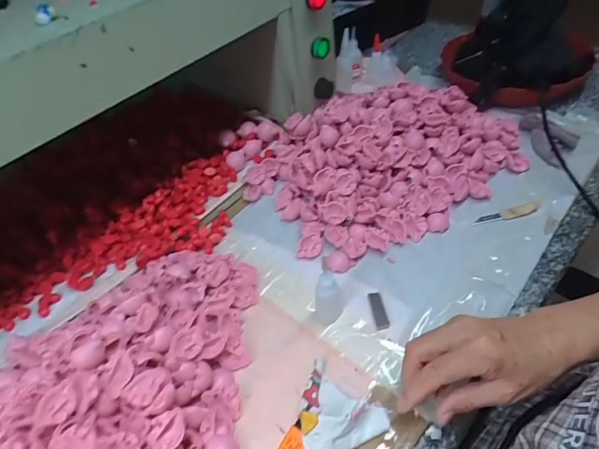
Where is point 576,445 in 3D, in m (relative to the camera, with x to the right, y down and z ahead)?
(0.174, 0.138, 0.244)

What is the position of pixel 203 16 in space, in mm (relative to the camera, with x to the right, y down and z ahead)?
(-160, -347, 649)

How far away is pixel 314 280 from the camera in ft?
1.53

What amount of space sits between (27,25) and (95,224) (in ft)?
0.82

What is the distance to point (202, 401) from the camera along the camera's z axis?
367 mm

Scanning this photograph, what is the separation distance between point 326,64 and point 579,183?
437mm

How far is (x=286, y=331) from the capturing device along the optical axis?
426 millimetres

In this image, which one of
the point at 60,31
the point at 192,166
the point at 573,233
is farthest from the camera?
the point at 192,166

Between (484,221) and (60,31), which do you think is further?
(484,221)

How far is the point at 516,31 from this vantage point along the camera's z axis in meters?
0.72

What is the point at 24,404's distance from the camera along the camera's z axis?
336 mm

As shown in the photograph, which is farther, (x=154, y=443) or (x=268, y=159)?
(x=268, y=159)

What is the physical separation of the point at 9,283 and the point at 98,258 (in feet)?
0.35

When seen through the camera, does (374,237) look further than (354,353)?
Yes

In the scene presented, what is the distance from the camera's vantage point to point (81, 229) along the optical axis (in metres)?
0.52

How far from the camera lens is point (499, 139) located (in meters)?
0.58

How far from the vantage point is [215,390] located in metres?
0.37

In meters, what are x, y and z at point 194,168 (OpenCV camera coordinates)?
(-0.156, -0.083, 0.581)

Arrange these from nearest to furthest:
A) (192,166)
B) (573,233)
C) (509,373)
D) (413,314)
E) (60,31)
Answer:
(509,373) < (60,31) < (413,314) < (573,233) < (192,166)

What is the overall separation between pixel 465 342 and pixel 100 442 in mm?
299

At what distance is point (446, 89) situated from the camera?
2.143 ft

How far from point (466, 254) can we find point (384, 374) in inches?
7.43

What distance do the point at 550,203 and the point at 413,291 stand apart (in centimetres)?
23.1
